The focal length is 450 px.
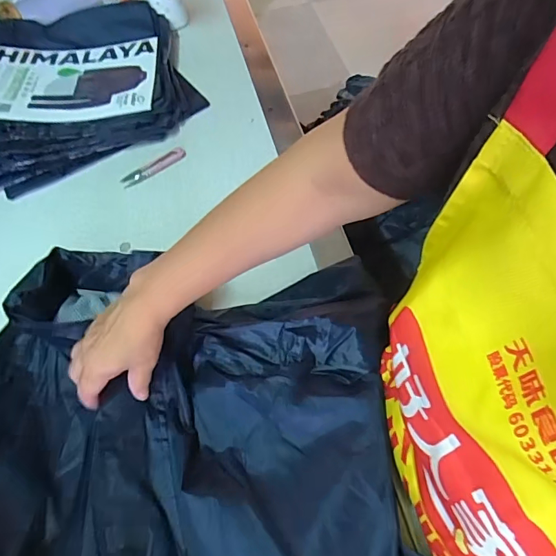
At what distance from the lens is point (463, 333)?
0.23 metres

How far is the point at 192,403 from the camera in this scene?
48.3cm

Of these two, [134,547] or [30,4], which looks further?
[30,4]

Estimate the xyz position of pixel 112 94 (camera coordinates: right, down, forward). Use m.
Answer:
(-0.275, -0.307, 0.755)

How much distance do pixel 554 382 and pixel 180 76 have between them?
30.99 inches

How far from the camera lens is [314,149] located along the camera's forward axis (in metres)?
0.35

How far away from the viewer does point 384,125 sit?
10.72 inches

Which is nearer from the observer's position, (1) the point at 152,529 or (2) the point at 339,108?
(1) the point at 152,529

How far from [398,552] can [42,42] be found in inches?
38.32

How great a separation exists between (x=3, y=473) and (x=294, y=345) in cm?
29.3

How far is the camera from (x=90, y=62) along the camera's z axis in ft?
2.68

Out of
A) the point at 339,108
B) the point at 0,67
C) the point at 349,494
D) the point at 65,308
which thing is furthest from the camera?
the point at 339,108

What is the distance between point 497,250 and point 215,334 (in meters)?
0.34

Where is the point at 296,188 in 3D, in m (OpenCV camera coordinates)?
(0.015, -0.073, 0.360)

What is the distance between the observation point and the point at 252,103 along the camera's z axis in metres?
0.75

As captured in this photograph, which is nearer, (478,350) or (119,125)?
(478,350)

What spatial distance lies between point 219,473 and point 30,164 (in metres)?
0.54

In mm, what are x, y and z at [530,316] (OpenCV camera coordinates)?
(118, 18, 202)

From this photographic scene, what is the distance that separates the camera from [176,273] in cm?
39.9

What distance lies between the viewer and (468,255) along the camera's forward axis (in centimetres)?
22.5

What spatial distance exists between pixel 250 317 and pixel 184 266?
147mm

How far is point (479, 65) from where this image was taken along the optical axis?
0.696ft

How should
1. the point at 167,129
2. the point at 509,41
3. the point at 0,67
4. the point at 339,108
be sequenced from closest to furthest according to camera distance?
the point at 509,41 → the point at 167,129 → the point at 0,67 → the point at 339,108
